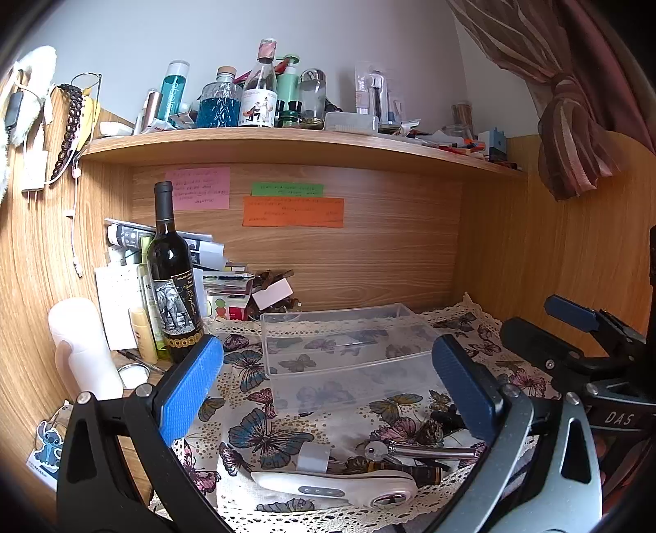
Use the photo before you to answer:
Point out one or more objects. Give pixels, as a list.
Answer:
- smooth white massager [340,486]

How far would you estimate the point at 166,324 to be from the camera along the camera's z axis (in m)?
0.305

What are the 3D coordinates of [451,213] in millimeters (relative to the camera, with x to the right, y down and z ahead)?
(311, -131, 574)

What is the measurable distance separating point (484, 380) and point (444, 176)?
0.556 meters

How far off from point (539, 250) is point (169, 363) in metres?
0.691

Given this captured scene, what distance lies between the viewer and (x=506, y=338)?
110 mm

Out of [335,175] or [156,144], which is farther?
[335,175]

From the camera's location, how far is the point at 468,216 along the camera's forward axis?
550mm

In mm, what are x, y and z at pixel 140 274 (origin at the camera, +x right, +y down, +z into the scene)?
(-298, 14, 317)

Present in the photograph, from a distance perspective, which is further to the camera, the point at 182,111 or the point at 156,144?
the point at 182,111

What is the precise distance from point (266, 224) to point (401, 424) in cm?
42.5

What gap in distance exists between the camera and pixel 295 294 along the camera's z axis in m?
0.544

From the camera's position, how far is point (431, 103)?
505 millimetres

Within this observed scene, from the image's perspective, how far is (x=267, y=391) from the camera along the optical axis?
309 mm

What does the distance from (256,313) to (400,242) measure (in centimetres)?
35.5

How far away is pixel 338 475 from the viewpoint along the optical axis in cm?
17.2

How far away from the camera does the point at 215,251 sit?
36.9 cm

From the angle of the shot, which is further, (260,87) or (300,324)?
(300,324)
